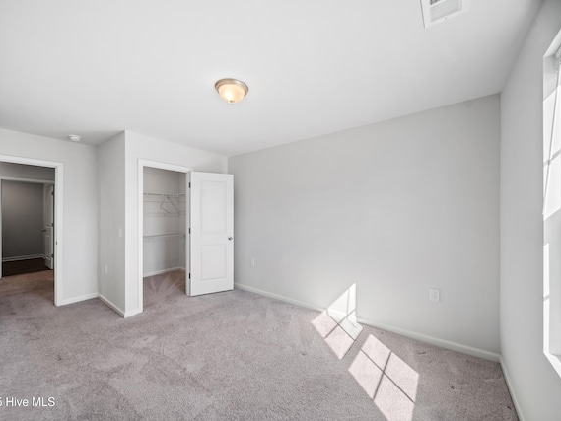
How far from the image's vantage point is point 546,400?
1.19 m

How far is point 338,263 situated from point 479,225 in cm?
149

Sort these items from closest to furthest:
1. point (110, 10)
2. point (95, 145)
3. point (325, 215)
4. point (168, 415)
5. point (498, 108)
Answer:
point (110, 10) → point (168, 415) → point (498, 108) → point (325, 215) → point (95, 145)

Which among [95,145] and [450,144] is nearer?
[450,144]

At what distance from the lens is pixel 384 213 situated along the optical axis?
2.74m

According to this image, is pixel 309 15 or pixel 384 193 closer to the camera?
pixel 309 15

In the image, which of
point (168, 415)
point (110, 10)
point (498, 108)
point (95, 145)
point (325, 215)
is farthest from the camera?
point (95, 145)

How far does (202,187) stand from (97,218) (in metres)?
1.69

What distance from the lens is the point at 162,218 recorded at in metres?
5.41

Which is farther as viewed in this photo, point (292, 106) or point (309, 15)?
point (292, 106)

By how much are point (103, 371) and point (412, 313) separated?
2.91 m

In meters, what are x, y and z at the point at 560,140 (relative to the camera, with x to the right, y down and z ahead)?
(1.36, -0.34, 1.18)

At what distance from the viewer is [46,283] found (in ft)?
14.7

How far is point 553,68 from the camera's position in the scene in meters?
1.22

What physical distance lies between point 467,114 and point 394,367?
7.74 feet

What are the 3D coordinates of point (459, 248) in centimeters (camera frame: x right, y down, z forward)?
(170, 36, 231)

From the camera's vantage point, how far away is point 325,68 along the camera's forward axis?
179cm

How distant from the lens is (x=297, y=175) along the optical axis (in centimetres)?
353

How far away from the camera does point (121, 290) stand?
126 inches

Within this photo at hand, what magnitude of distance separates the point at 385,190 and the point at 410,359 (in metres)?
1.64

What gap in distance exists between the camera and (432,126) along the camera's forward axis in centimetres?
245

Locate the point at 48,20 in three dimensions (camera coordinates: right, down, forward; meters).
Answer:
(-1.27, -1.04, 1.35)

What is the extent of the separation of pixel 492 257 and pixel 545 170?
1.24 meters
